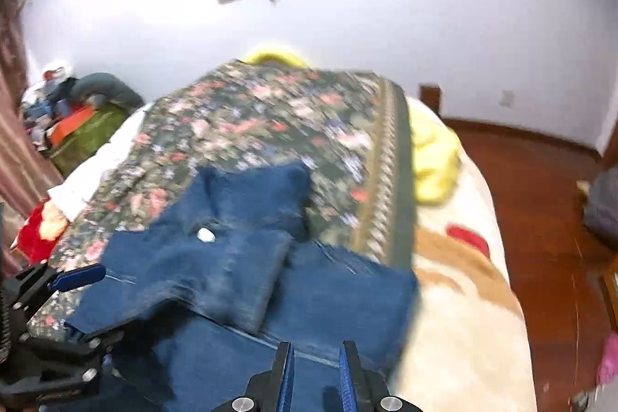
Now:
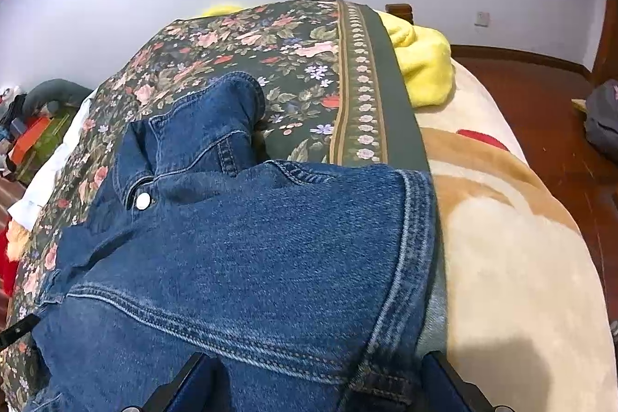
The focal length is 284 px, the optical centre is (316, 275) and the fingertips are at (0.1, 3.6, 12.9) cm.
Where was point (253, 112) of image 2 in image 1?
[305, 195]
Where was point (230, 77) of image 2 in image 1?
[293, 164]
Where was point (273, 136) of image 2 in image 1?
[316, 218]
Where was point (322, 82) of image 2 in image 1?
[354, 176]
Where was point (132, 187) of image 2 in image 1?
[197, 222]
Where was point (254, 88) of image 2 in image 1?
[308, 176]
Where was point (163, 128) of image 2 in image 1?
[231, 184]
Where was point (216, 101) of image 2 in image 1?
[280, 182]
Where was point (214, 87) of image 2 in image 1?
[279, 169]
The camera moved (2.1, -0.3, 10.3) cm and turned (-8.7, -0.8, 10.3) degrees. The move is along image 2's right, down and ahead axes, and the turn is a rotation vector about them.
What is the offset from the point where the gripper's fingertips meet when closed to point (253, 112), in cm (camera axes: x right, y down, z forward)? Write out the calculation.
Same point in image 1: (305, 195)
Lens distortion: too large to triangulate
Estimated depth ≈ 19.3 cm
Right of the camera ≈ -4.9 cm
Down from the camera ≈ -12.7 cm
Offset = (right, down, depth) - fingertips = (-4.9, -12.7, 19.3) - (0.1, 3.6, 12.9) = (-5.0, -16.3, 6.4) cm
Between the fingers? no
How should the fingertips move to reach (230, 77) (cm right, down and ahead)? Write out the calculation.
Same point in image 1: (293, 164)
Lens distortion: too large to triangulate
Estimated depth ≈ 18.5 cm
Right of the camera ≈ -7.1 cm
Down from the camera ≈ -16.3 cm
Offset = (right, down, depth) - fingertips = (-7.1, -16.3, 18.5) - (0.1, 3.6, 12.9) = (-7.2, -19.9, 5.6) cm
Between the fingers? no
